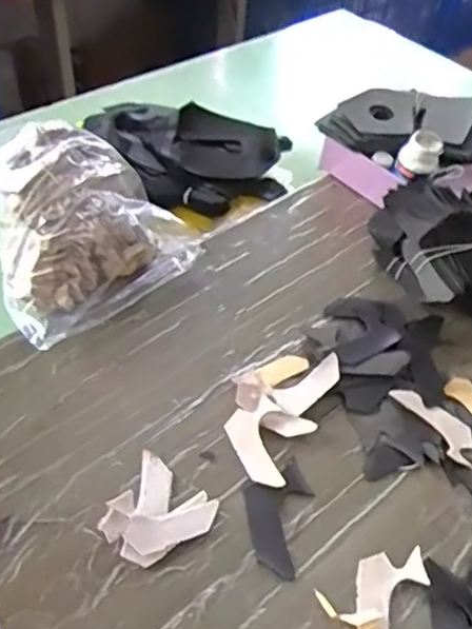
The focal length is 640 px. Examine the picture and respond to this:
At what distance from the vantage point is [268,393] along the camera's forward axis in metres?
0.68

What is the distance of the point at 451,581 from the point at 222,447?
236 mm

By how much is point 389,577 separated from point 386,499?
0.08 metres

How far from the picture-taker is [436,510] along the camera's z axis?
61.3 centimetres

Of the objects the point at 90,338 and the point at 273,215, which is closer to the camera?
the point at 90,338

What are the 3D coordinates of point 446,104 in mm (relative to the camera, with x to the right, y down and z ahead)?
(294, -294, 908)

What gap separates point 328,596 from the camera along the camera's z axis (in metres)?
0.55

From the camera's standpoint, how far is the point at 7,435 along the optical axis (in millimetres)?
612

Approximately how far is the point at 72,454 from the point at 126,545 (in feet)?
0.36

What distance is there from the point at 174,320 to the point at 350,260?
254mm

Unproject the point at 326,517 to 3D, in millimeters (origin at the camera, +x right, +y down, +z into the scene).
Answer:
(84, 189, 596)

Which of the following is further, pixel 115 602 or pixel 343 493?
pixel 343 493

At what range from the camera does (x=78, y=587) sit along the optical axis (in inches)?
20.64

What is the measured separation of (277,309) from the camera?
2.507 feet

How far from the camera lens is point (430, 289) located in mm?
747

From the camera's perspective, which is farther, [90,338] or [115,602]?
[90,338]

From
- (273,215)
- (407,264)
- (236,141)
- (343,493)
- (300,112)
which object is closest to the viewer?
(343,493)

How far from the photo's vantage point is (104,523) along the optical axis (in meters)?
0.55

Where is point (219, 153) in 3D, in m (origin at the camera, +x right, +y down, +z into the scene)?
(-0.025, -0.250, 0.993)

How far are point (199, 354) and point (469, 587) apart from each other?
342 millimetres

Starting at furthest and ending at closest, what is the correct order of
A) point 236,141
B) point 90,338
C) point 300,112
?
point 300,112 > point 236,141 > point 90,338

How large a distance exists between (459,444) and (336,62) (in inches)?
44.23

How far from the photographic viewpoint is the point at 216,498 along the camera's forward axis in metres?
0.59
